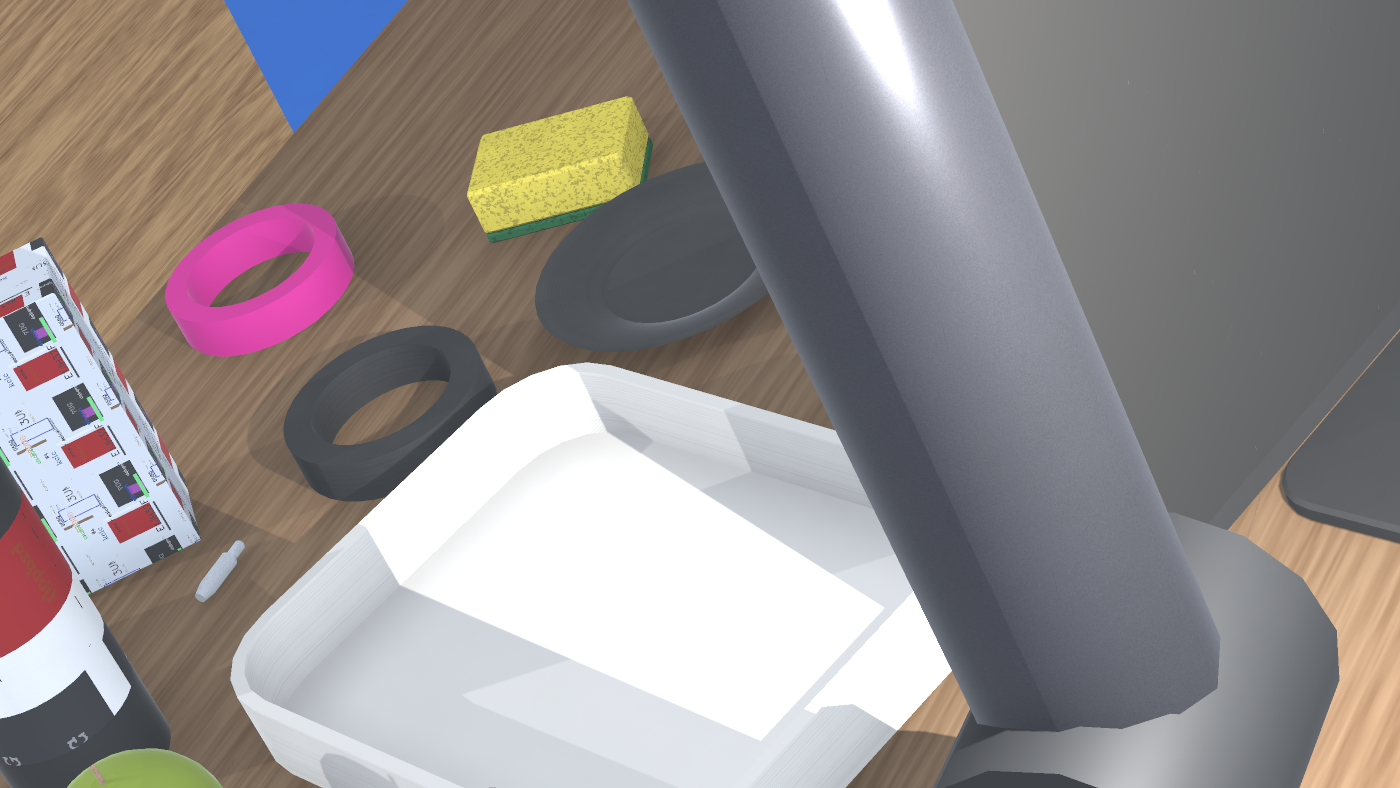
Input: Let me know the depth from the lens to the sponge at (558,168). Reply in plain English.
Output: Measured from the camera, the sponge at (558,168) is 1.78 m away.
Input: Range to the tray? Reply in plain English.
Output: The camera sees the tray at a depth of 1.53 m.
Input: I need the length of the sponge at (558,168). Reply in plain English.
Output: The longest measurement of the sponge at (558,168) is around 0.10 m.
